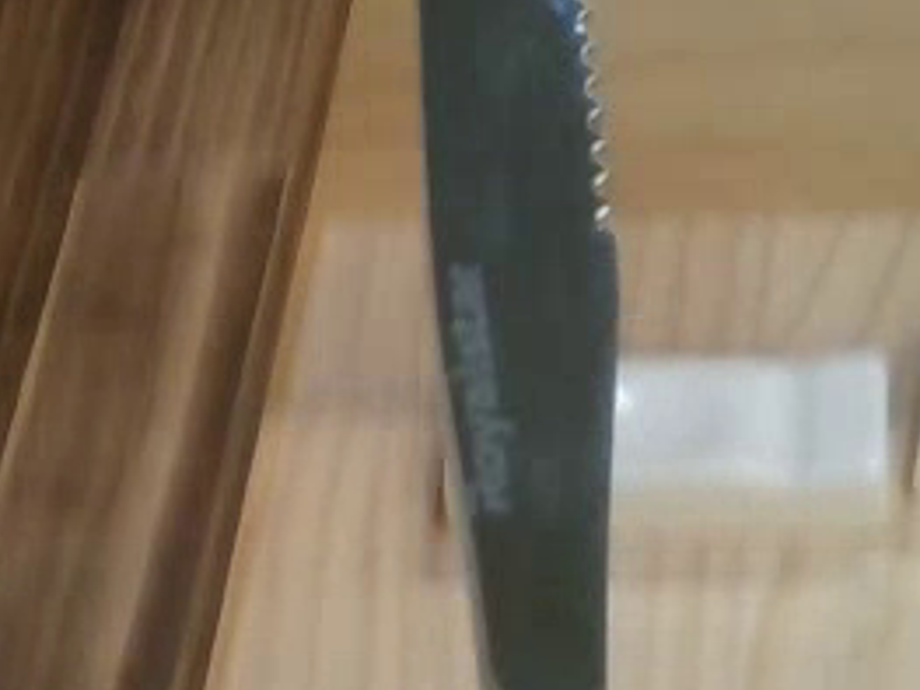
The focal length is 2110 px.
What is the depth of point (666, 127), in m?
0.553
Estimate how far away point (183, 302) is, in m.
0.457
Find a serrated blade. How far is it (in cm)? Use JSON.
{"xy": [519, 411], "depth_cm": 16.2}
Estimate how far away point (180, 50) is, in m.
0.497
